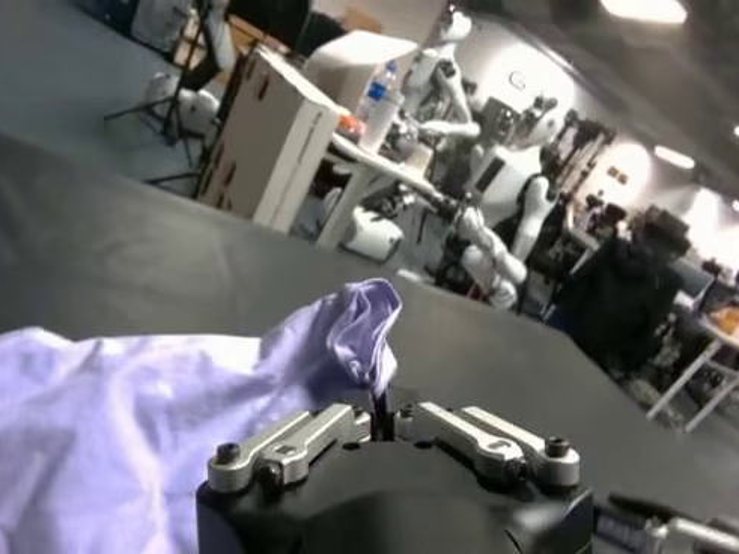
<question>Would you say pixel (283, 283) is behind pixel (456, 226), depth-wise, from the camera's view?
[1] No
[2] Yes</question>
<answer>[1]</answer>
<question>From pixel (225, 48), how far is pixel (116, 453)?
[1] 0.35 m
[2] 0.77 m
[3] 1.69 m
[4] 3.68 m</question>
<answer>[4]</answer>
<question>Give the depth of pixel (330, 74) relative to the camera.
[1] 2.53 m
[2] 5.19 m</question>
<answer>[1]</answer>
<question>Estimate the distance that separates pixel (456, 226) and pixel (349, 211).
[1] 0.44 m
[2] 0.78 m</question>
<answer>[1]</answer>
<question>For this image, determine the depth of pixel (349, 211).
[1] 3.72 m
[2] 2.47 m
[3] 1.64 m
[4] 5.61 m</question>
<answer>[3]</answer>
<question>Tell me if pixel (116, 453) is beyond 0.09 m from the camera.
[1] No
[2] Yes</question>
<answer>[2]</answer>
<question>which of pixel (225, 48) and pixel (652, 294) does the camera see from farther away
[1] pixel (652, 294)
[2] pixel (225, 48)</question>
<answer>[2]</answer>
